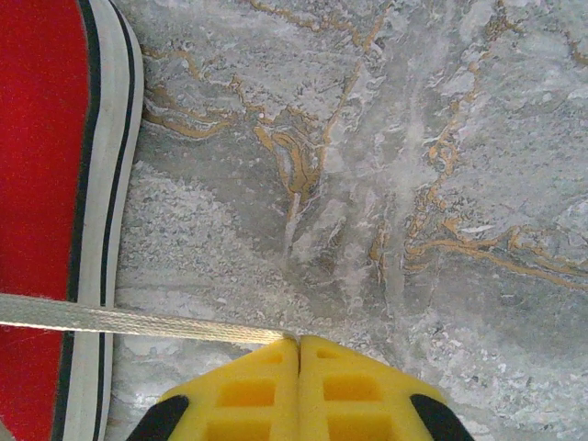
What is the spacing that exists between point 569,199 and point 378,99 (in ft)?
0.242

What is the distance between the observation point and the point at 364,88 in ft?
0.405

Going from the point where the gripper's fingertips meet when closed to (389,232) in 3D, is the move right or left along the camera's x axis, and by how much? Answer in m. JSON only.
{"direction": "right", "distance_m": 0.032}

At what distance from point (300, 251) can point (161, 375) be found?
0.238ft

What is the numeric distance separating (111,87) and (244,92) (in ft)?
0.140

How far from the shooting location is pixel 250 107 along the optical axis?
127 millimetres

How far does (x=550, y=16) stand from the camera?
0.117 metres

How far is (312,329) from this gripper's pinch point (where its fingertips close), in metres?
0.039

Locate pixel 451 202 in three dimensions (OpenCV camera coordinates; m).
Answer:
(0.054, -0.006, 0.124)

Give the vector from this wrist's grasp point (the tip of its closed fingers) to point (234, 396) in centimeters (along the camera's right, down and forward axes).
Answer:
(-1.3, 0.0, -2.1)

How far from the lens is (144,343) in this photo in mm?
136

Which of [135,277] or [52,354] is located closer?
[52,354]

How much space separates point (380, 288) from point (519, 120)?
0.244 feet

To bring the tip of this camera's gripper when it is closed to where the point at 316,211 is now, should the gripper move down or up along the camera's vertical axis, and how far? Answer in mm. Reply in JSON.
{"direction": "up", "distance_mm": 39}

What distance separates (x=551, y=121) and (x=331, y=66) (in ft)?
0.252

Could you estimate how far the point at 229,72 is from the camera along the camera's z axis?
126 mm

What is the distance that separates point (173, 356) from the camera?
0.136 metres

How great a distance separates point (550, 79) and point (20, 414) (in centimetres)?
19.1

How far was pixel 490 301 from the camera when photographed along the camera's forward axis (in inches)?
4.95

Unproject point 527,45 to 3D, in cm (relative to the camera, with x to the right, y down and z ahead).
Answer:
(7.8, -5.9, 11.9)

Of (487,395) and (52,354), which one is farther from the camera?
(487,395)

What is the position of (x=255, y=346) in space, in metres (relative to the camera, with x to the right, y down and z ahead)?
(-0.015, 0.047, 0.133)

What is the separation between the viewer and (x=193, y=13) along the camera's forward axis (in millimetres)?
126

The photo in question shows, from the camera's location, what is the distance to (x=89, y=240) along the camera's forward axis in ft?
0.365
